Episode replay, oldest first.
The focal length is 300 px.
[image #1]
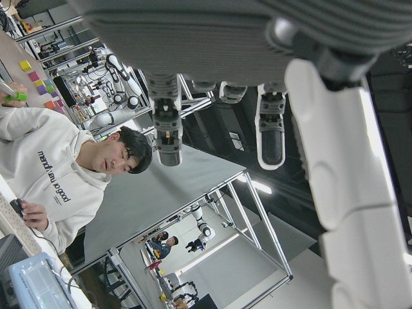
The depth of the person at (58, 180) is 1.26 metres.
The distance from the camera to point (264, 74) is 0.11 metres.
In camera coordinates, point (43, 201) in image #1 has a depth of 1.21 metres.
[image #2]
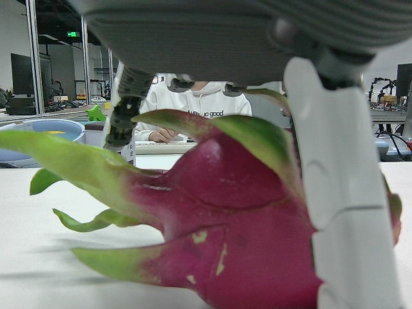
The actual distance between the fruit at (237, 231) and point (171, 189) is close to 0.03 metres.
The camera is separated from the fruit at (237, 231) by 0.11 metres.
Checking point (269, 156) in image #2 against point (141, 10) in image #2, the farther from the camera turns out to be point (269, 156) in image #2.
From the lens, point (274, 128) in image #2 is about 0.10 metres away.
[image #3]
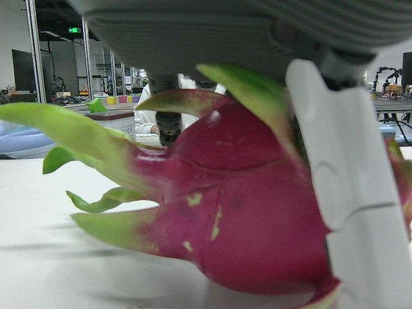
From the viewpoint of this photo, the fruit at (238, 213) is 0.10 metres away.
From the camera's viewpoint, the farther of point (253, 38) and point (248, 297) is point (248, 297).
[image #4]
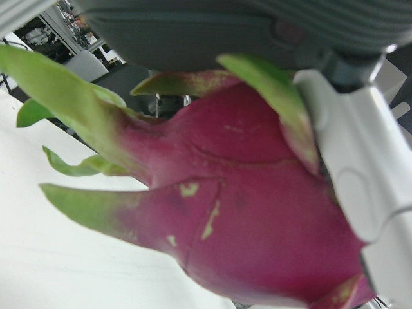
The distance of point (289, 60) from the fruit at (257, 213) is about 0.05 metres.
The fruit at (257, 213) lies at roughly 0.10 metres from the camera.
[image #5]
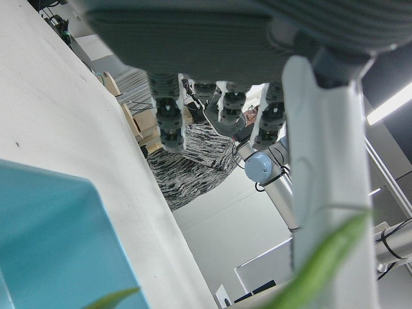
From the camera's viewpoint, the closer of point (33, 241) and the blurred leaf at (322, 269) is the blurred leaf at (322, 269).
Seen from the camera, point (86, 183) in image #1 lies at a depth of 1.34 metres.
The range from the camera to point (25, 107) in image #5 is 0.48 metres.
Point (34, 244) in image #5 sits 0.26 metres from the camera.
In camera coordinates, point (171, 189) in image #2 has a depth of 0.13 metres.
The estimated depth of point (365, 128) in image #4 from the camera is 0.08 metres.
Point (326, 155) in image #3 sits 0.07 metres from the camera.
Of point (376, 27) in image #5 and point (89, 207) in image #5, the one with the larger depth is point (89, 207) in image #5.
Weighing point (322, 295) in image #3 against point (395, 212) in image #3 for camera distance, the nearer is point (395, 212) in image #3.
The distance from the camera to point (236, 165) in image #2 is 0.12 metres.
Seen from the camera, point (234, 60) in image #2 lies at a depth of 0.10 metres.
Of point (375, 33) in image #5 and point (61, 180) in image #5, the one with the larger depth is point (61, 180) in image #5.
